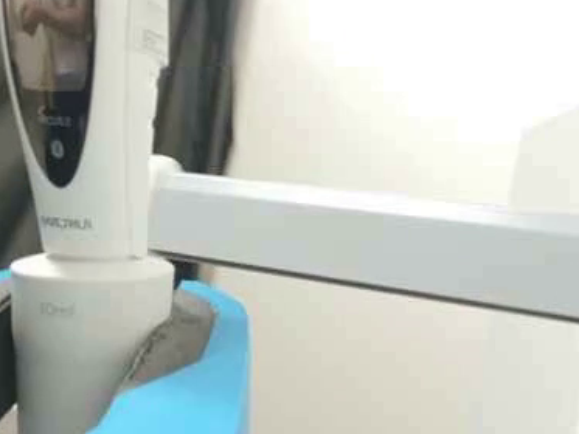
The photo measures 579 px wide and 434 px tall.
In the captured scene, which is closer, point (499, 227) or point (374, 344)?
point (499, 227)

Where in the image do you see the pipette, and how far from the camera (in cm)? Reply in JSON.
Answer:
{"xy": [100, 301], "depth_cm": 10.9}

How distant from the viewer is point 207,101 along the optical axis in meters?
1.383

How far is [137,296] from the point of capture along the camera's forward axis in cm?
11.2

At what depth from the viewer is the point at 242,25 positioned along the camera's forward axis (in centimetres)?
140.3

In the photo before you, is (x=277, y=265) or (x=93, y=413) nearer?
(x=93, y=413)

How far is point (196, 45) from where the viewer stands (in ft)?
4.578

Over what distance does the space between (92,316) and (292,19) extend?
1.307 metres

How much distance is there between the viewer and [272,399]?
125.8 cm

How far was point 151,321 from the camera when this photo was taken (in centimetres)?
11.5

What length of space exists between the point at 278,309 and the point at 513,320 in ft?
2.624

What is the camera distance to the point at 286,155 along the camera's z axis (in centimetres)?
132.0

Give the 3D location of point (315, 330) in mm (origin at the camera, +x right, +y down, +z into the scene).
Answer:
(49, 211, 1233)

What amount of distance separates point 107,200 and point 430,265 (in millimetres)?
240

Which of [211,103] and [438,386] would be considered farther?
[211,103]

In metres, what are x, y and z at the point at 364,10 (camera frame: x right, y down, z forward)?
(0.141, -0.390, 1.284)

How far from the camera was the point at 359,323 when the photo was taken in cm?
119.8

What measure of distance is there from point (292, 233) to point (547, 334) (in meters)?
0.196
